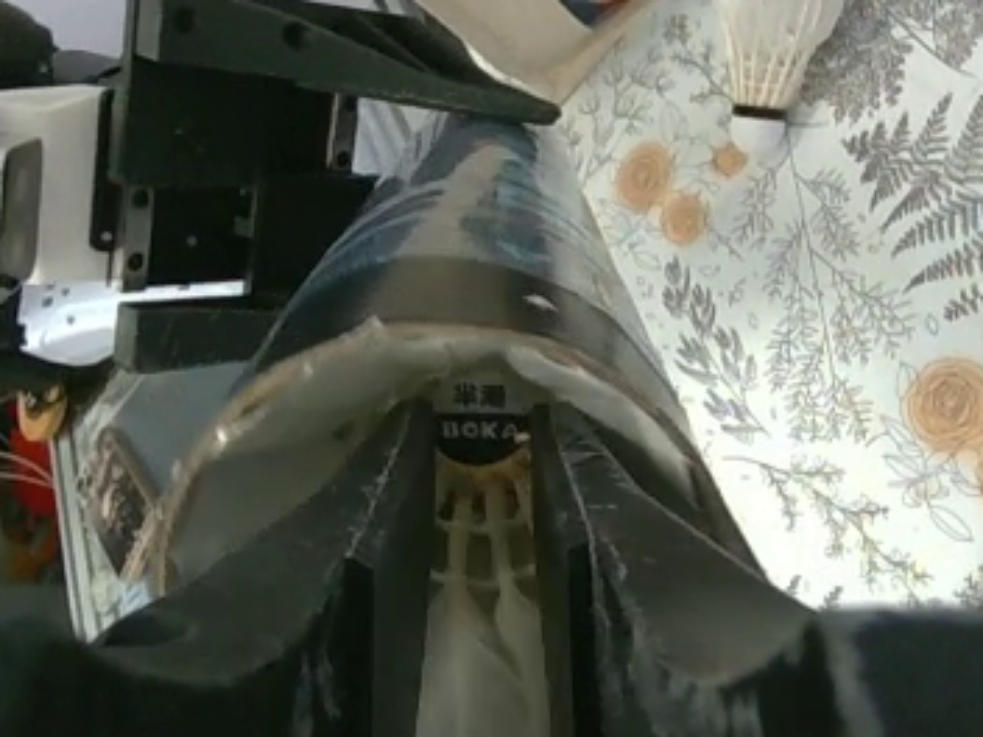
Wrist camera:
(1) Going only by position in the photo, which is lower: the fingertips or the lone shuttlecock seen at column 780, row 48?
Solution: The fingertips are lower in the photo.
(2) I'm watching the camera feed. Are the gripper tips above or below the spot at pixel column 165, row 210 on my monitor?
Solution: In the camera image, the gripper tips are below the spot at pixel column 165, row 210.
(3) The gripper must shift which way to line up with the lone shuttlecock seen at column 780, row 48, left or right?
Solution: Hmm, right.
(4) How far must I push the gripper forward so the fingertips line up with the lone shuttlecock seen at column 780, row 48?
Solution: 0.336 metres more.
